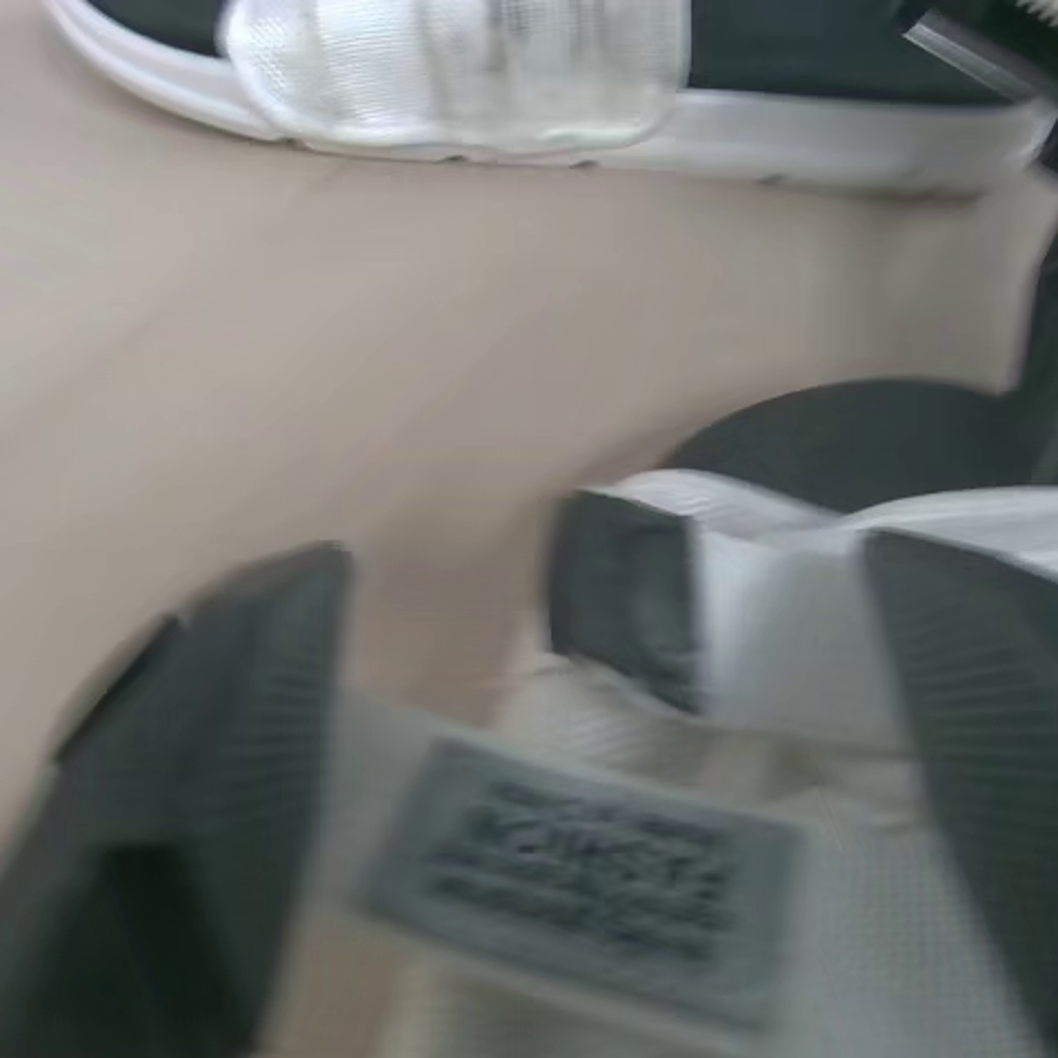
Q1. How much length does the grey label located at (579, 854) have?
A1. 3.9 cm.

